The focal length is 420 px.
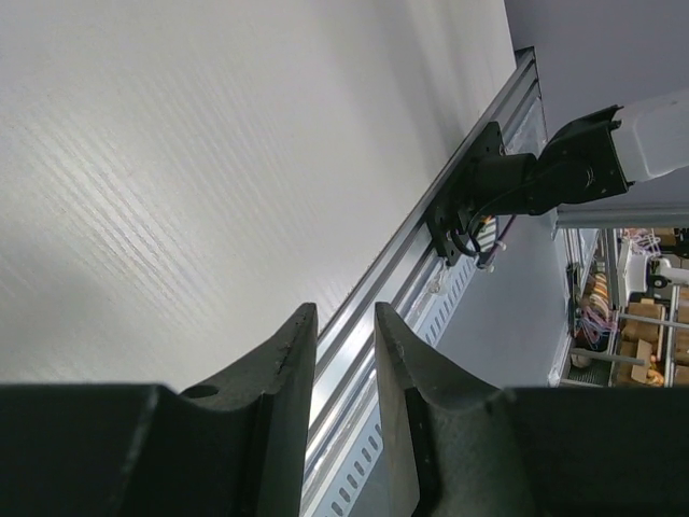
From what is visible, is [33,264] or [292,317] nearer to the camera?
[292,317]

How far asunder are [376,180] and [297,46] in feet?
0.38

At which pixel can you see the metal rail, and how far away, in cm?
(431, 259), 40.6 cm

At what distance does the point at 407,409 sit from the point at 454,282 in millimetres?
387

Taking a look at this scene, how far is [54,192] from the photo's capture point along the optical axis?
168 mm

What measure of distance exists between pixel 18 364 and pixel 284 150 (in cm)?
17.3

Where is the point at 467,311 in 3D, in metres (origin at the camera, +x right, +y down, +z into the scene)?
(0.133, 0.062, 0.472)

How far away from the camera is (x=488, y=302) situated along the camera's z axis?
1.696ft

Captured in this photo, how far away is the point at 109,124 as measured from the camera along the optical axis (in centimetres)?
18.3

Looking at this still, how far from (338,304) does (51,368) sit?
179 mm

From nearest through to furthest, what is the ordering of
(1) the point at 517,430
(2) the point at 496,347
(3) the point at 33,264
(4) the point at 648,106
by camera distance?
(1) the point at 517,430
(3) the point at 33,264
(4) the point at 648,106
(2) the point at 496,347

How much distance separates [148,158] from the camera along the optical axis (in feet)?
0.64

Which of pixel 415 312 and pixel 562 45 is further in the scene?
pixel 562 45

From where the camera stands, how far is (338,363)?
0.30 m

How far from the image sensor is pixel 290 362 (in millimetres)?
92

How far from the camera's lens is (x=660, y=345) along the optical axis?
3.65 metres

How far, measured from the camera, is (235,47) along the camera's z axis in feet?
0.76

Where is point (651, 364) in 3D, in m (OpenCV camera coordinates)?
(2.616, 0.938, 3.586)
